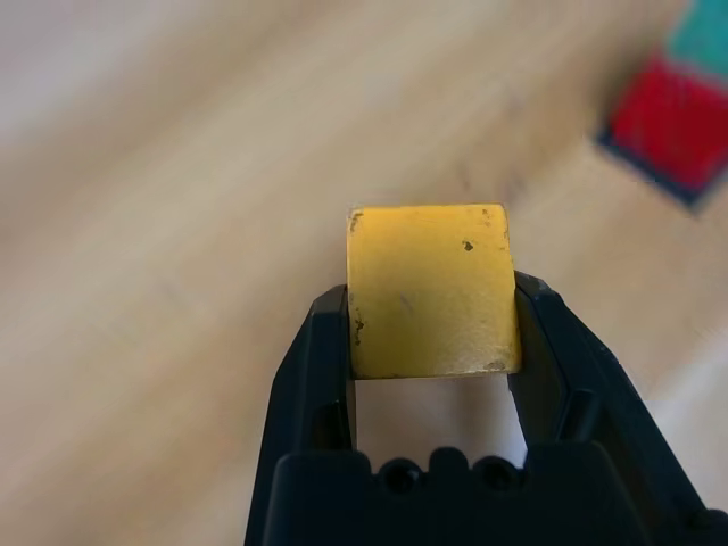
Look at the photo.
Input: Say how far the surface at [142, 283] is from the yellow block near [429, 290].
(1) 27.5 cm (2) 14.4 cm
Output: (2)
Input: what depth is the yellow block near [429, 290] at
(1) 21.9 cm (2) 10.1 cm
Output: (2)
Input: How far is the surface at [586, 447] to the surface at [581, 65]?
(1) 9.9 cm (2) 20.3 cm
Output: (2)
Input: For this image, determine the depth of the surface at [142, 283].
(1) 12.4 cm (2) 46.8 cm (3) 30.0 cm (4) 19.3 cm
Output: (4)
